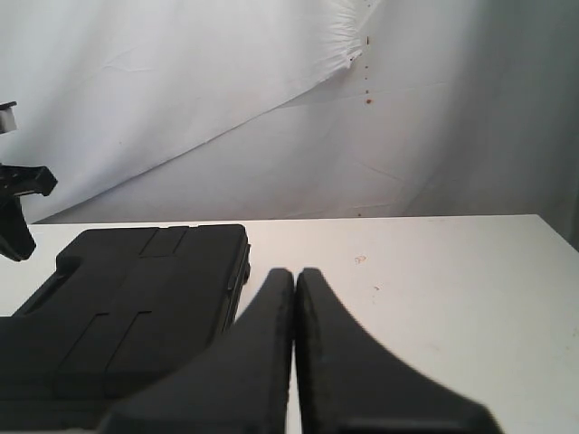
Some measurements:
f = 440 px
1. Ranking pixel column 466, row 320 and pixel column 355, row 268 by distance from the camera, which comes out farther?
pixel column 355, row 268
2. What is the depth value of pixel column 467, row 134?
929 mm
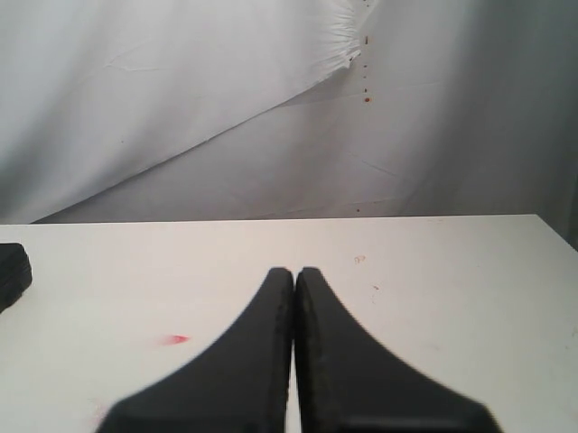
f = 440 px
3. What is the depth value of pixel column 414, row 136?
935 mm
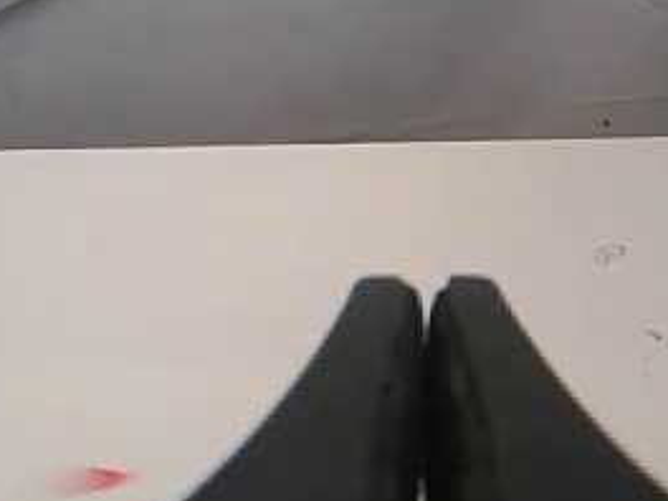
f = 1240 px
4. What is the depth value of pixel column 494, row 24?
957 mm
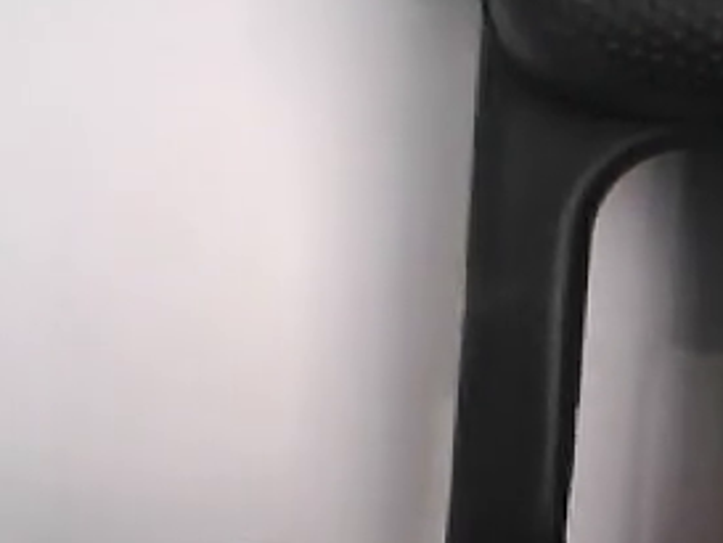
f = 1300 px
5. What is the depth value of pixel column 149, row 448?
194 mm
